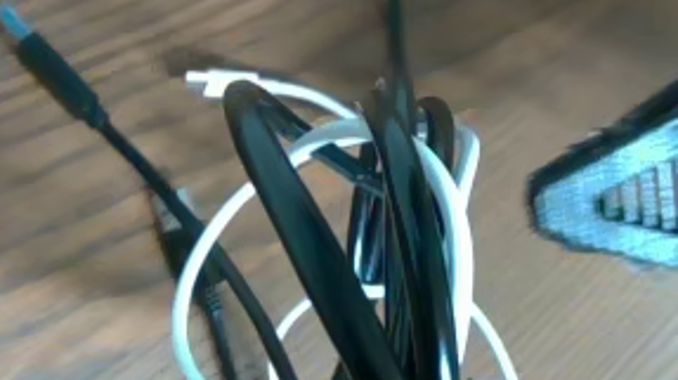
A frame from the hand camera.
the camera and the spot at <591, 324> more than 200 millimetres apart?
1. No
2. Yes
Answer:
2
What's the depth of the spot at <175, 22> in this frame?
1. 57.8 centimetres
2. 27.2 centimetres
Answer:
2
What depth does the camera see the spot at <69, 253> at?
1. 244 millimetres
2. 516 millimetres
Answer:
1
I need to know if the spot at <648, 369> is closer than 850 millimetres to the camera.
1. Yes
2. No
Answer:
1
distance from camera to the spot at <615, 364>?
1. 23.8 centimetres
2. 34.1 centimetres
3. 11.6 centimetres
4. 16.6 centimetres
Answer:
2
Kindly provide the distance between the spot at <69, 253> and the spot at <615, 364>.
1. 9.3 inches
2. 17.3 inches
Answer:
1
